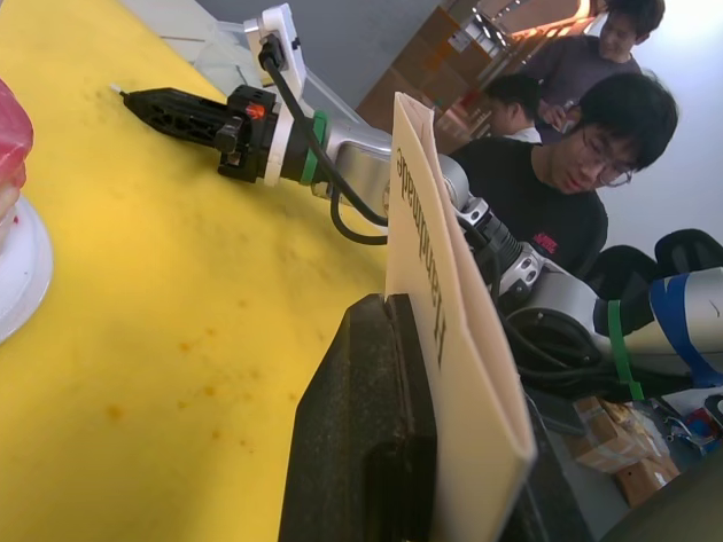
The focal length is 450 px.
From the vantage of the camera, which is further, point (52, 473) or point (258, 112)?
point (258, 112)

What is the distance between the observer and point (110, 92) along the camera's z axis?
313mm

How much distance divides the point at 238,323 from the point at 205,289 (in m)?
0.026

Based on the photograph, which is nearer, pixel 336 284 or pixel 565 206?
pixel 336 284

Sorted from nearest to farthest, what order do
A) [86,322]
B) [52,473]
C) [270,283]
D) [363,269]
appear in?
[52,473] < [86,322] < [270,283] < [363,269]

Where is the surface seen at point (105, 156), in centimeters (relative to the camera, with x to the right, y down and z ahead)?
(-15.1, -6.8, 26.5)

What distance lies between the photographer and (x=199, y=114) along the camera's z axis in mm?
306

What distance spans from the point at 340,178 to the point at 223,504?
209 mm

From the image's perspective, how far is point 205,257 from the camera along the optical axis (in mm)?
262

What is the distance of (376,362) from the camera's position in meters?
0.066

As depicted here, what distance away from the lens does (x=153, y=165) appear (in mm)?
289

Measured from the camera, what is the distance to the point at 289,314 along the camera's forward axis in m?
0.275

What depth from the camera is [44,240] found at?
186 millimetres

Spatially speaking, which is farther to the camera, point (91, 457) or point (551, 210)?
point (551, 210)

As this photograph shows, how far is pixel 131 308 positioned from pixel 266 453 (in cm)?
9.0

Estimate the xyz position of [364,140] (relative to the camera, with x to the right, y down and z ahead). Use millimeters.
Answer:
(2, -95, 331)

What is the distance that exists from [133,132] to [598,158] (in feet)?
2.919

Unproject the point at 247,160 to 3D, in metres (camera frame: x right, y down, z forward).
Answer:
(-0.081, -0.078, 0.322)

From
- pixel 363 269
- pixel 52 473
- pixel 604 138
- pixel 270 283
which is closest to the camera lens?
pixel 52 473

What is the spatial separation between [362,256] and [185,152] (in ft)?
0.529

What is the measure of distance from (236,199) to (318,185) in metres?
0.061

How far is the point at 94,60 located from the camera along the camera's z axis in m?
0.328

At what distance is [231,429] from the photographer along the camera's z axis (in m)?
0.196
